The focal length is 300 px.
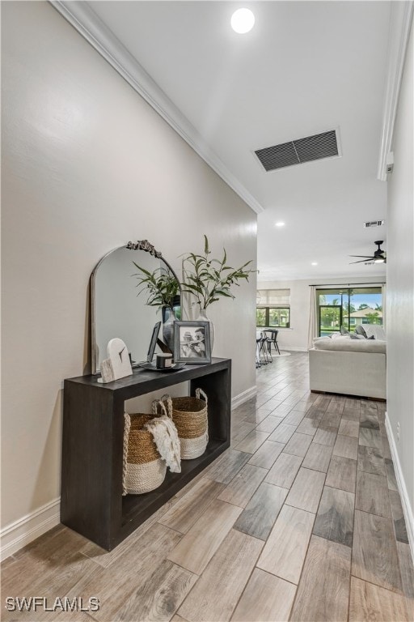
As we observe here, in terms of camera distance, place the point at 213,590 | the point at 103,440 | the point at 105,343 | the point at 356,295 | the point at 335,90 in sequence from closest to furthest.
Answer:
the point at 213,590, the point at 103,440, the point at 105,343, the point at 335,90, the point at 356,295

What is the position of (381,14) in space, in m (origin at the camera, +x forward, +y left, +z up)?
(1.65, -0.96, 1.62)

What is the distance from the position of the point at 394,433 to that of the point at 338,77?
258cm

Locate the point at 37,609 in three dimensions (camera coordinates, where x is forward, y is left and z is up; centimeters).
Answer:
(109, 61, -108)

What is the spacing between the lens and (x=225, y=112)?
2469 mm

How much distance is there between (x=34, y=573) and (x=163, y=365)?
1082mm

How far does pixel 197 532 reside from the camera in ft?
4.85

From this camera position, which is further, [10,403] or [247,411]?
[247,411]

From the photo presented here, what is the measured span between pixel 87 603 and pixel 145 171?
2335 mm

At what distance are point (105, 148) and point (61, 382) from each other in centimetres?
140

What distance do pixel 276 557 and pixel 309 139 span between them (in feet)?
10.3

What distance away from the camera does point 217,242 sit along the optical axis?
10.5 ft

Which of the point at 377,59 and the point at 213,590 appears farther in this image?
the point at 377,59

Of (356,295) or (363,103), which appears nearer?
(363,103)

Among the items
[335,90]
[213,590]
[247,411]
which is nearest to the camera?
[213,590]

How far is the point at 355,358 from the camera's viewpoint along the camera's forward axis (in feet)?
13.5

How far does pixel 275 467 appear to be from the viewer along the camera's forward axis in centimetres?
213

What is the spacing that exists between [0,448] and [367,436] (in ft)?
9.22

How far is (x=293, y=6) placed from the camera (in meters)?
1.64

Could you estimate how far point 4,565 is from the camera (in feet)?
4.17

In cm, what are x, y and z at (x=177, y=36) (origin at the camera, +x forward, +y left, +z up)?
(181, 18, 165)

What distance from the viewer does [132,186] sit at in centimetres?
205

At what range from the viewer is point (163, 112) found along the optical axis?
2348 mm
